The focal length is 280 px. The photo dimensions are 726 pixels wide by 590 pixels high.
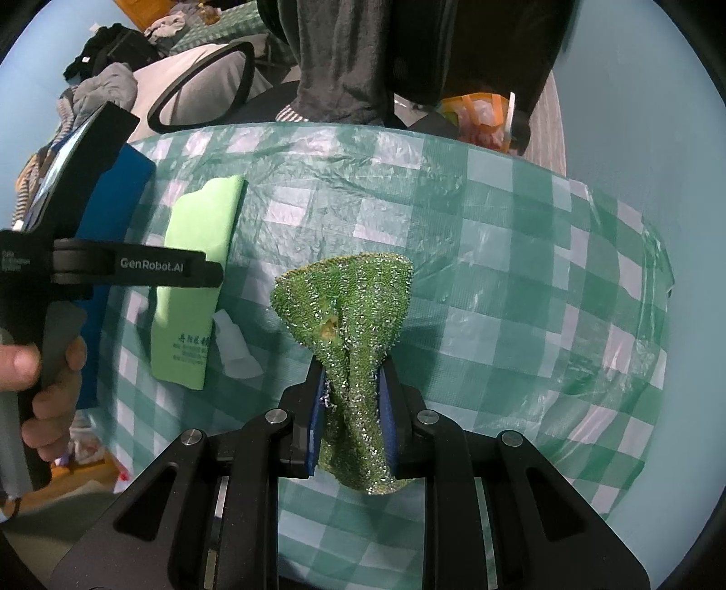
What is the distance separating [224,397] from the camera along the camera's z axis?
0.18m

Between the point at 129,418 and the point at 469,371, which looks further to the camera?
the point at 129,418

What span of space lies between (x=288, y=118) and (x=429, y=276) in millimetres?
488

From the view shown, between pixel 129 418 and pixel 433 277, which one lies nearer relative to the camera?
pixel 433 277

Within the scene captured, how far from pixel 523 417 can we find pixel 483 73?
955mm

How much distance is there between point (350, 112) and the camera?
422mm

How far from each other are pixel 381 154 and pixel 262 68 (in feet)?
4.57

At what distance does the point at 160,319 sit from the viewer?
0.20 m

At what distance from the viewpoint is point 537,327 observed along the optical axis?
150mm

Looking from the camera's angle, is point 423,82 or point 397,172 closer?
point 397,172

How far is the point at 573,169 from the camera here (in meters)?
0.40

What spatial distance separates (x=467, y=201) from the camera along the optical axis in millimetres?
172

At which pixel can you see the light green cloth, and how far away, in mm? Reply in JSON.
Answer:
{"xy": [198, 218], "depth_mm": 210}

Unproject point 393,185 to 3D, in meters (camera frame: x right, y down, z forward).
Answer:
(0.029, -0.075, 0.183)

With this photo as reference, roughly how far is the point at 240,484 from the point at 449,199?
18.9 cm

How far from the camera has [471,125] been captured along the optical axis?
1.890 ft

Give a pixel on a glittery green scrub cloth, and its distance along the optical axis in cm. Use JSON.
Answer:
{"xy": [349, 295], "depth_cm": 11.6}

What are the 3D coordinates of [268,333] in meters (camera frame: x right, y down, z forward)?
(-0.056, 0.027, 0.184)

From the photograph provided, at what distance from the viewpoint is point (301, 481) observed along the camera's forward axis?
0.533 ft
